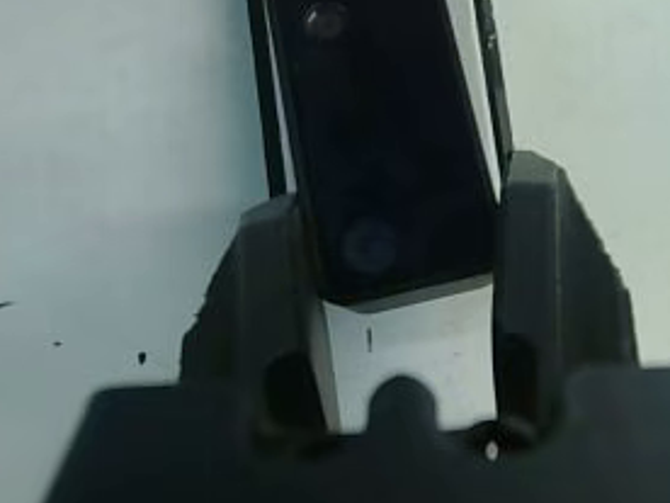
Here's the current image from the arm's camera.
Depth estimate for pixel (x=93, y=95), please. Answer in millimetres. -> Roughly 169 mm
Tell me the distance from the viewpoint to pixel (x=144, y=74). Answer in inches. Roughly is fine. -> Roughly 7 in
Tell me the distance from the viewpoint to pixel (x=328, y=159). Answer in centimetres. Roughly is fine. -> Roughly 12 cm
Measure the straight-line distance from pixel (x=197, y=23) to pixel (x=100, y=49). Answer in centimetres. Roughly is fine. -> Roughly 2 cm
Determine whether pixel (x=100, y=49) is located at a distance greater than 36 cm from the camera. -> No
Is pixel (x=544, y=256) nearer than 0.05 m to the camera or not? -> No
